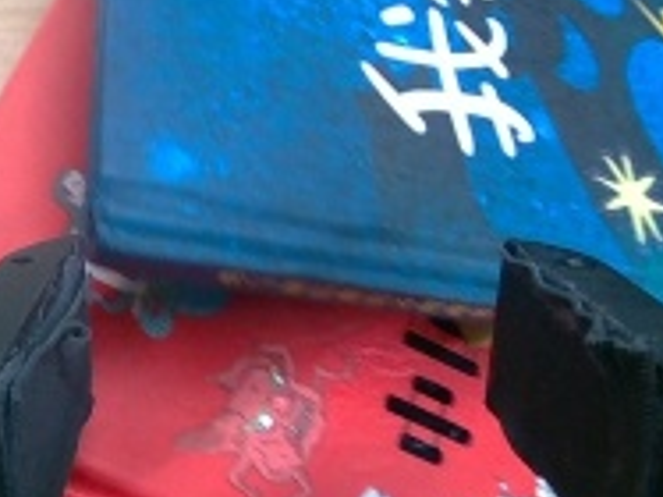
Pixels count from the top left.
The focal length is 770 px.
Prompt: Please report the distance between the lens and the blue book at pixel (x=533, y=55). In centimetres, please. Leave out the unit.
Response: 16.3

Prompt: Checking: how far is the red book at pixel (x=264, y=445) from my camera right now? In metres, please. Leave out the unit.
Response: 0.122

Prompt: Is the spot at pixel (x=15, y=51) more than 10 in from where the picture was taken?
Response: No

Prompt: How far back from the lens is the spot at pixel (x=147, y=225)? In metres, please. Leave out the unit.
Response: 0.097

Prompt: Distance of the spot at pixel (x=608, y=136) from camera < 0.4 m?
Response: Yes

